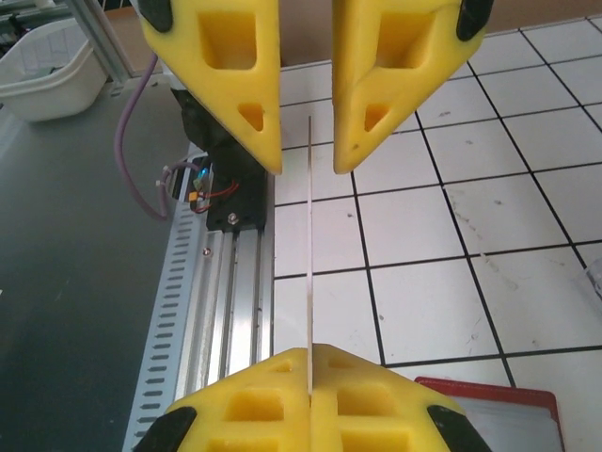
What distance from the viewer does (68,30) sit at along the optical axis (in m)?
0.656

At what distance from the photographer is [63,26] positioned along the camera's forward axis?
65.8 cm

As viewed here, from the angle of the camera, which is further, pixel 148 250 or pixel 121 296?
pixel 148 250

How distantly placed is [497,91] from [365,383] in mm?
557

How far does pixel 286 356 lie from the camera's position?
0.274 ft

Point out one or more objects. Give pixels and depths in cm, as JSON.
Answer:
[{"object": "metal rail", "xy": [189, 310], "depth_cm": 38.7}]

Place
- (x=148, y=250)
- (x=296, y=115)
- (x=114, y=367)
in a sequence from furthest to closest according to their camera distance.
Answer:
(x=296, y=115) > (x=148, y=250) > (x=114, y=367)

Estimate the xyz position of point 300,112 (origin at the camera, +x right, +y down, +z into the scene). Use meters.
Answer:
(0.000, -0.175, 0.553)

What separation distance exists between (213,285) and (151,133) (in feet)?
1.028

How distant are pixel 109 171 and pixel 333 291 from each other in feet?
1.269

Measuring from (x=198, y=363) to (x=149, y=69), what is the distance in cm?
28.2

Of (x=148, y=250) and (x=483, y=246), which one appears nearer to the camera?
(x=483, y=246)

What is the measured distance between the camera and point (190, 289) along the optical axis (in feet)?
1.319

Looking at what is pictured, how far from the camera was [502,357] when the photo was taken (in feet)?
1.020

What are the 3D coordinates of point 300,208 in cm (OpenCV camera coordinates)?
(0.0, -2.5, 44.3)

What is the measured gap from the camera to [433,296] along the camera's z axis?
35.3 centimetres

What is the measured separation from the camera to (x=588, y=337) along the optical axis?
309 millimetres

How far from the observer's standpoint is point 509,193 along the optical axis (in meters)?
0.407
